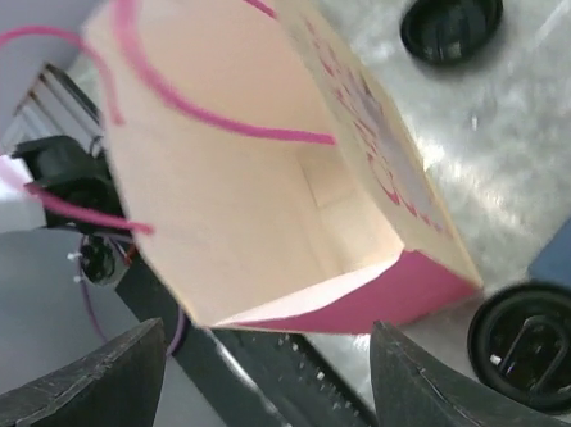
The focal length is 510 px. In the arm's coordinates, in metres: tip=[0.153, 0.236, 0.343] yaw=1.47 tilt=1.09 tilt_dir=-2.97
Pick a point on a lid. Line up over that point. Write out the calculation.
Lid: at (539, 344)
Spot straight below the gripper: (460, 341)
Gap right in the picture: about 0.065 m
Gap up in the picture: about -0.003 m
Picture right, in the arm's axes = (cos(yaw), sin(yaw)) = (cos(1.47), sin(1.47)) = (0.101, 0.995)
Picture up, in the arm's axes = (-sin(yaw), cos(yaw)) = (-0.995, 0.101)
Move = gap right * picture right + gap up * picture up = 0.065 * (0.101, 0.995) + (-0.003) * (-0.995, 0.101) = (0.010, 0.064) m
Goal = tip + move = (0.153, 0.236) + (0.010, 0.064) = (0.163, 0.300) m
Length of the move = sqrt(0.010^2 + 0.064^2) = 0.065 m
Lined up before moving (within 0.02 m)? 0.065 >= 0.02, so no
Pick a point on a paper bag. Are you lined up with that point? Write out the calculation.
Paper bag: at (291, 236)
Spot straight below the gripper: (460, 341)
Gap right in the picture: about -0.114 m
Gap up in the picture: about 0.087 m
Picture right, in the arm's axes = (cos(yaw), sin(yaw)) = (cos(1.47), sin(1.47)) = (0.101, 0.995)
Picture up, in the arm's axes = (-sin(yaw), cos(yaw)) = (-0.995, 0.101)
Move = gap right * picture right + gap up * picture up = -0.114 * (0.101, 0.995) + 0.087 * (-0.995, 0.101) = (-0.098, -0.105) m
Goal = tip + move = (0.153, 0.236) + (-0.098, -0.105) = (0.055, 0.131) m
Length of the move = sqrt((-0.098)^2 + (-0.105)^2) = 0.144 m
Lined up (within 0.02 m)? 0.144 >= 0.02, so no
